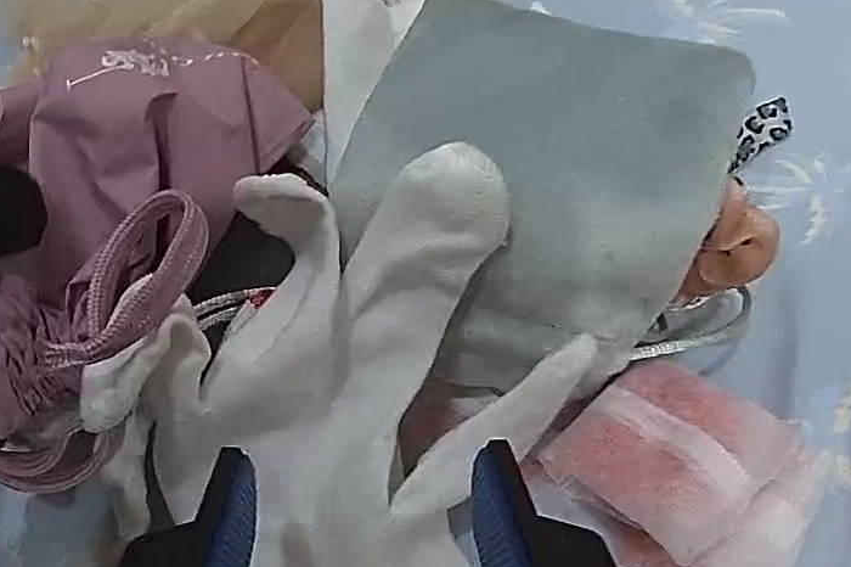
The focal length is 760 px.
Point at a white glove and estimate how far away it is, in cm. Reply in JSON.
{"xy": [359, 349], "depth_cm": 14.9}
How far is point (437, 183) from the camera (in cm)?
13.5
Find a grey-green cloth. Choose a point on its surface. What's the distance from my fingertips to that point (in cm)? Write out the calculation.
Where the fingertips would meet: pixel (369, 499), depth ~ 12.9 cm
Grey-green cloth: pixel (553, 155), depth ~ 14.0 cm
Forward = object depth - fingertip depth = 14.0 - 12.9 = 1.1 cm
Right of the fingertips ~ 3.5 cm
Down from the fingertips ~ -6.3 cm
Straight-line distance = sqrt(forward**2 + right**2 + down**2) = sqrt(1.1**2 + 3.5**2 + (-6.3)**2) = 7.3 cm
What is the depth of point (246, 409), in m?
0.144
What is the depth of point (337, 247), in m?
0.146
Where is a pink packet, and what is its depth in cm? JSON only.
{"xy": [699, 495], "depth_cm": 13.3}
